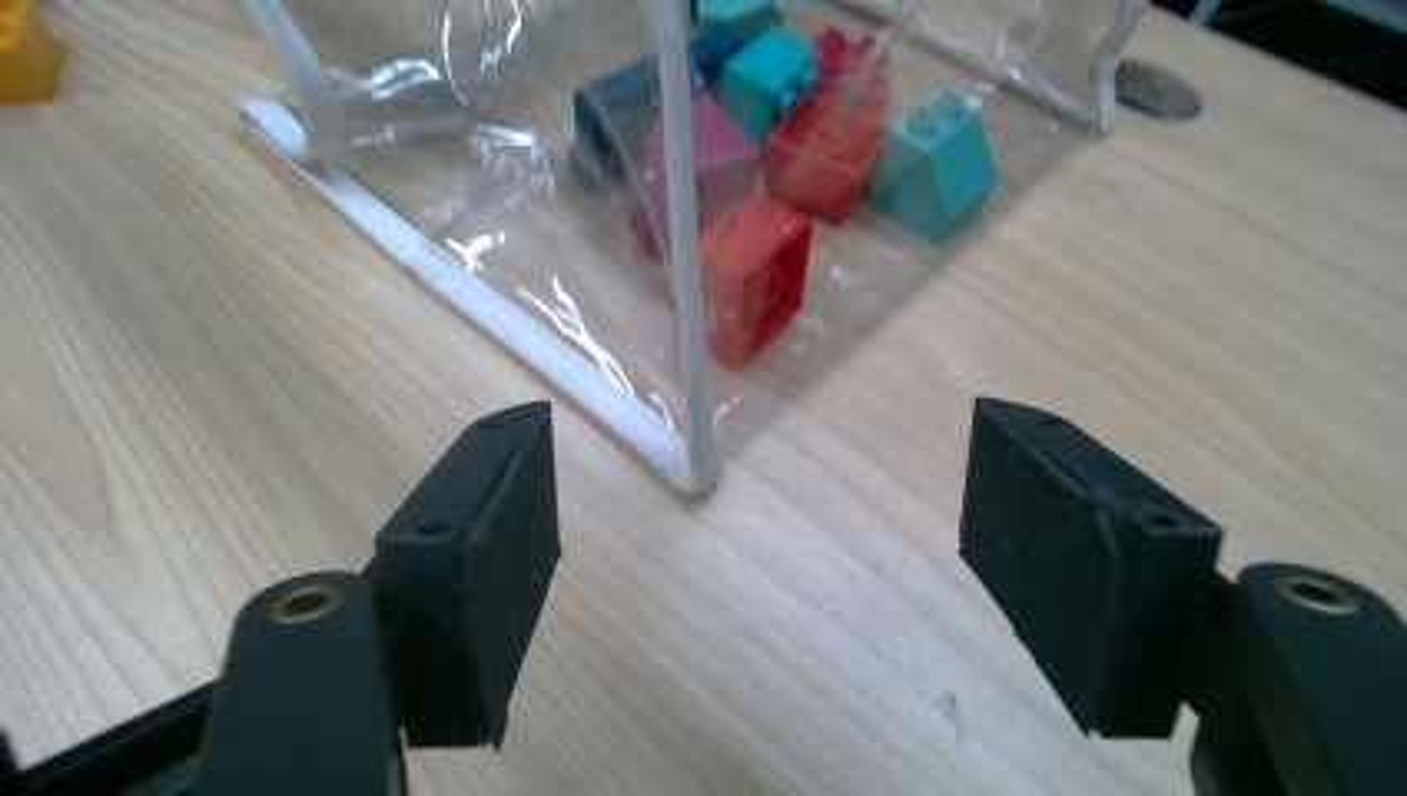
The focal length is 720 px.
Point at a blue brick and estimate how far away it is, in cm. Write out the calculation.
Pixel: (934, 170)
Edge pixels: (899, 221), (972, 111)
Size in the image = sqrt((972 - 899)^2 + (221 - 111)^2) = 132 px
Real size ≈ 4.0 cm
Depth = focal length * real size / size in the image = 720 * 4.0 / 132 = 21.8 cm
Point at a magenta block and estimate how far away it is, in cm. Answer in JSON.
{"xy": [725, 150], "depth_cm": 21.7}
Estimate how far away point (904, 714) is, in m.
0.150
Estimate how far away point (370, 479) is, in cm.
16.8
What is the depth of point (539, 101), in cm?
26.2
